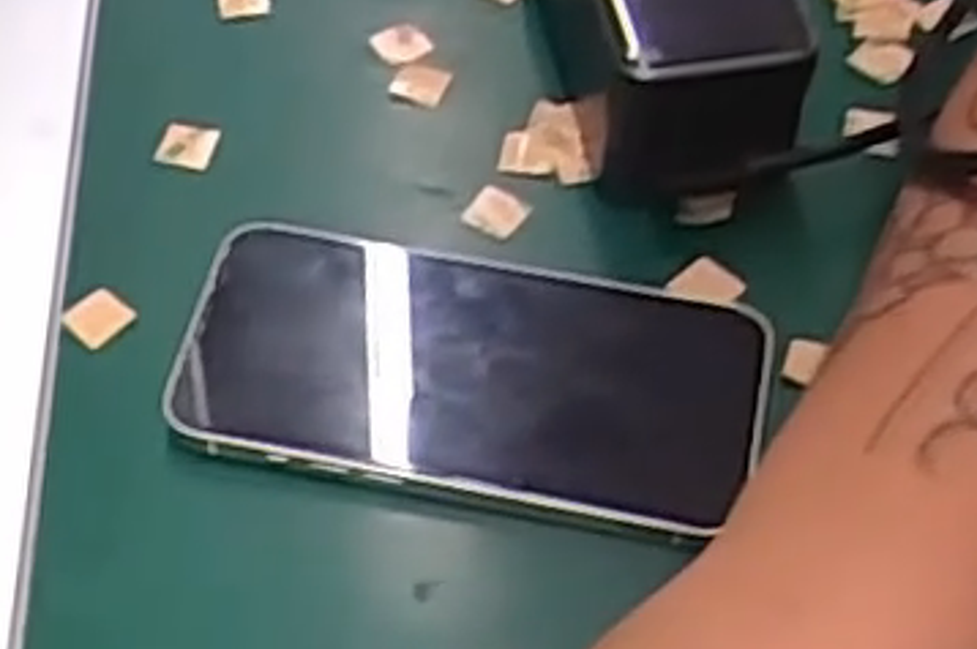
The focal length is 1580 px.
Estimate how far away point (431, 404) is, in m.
0.399
